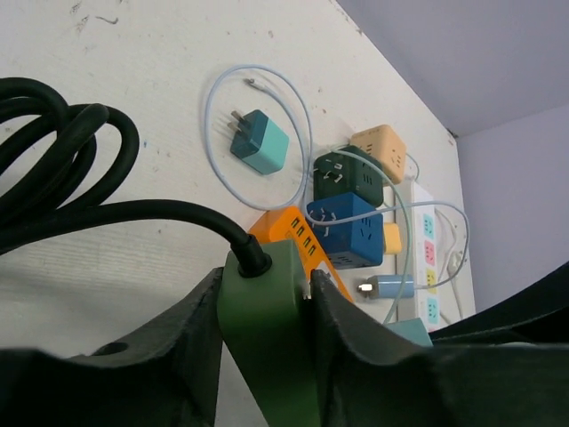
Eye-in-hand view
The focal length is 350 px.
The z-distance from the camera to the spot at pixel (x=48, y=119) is six inches.
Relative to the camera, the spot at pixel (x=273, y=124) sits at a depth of twelve inches.
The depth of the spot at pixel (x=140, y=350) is three inches.
